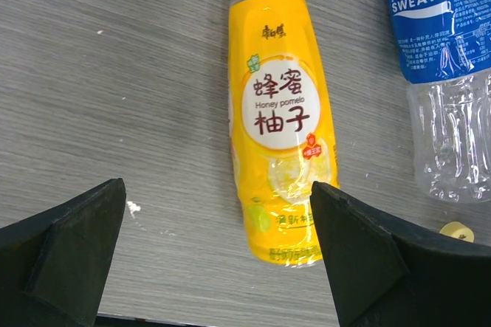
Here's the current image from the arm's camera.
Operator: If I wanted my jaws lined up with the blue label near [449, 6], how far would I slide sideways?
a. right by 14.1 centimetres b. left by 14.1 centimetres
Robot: a.
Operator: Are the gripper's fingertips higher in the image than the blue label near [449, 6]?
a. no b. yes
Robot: a.
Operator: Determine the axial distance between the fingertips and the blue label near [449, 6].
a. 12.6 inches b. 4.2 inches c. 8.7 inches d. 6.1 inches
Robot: b.
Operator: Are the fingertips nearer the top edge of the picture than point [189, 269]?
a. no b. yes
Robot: b.
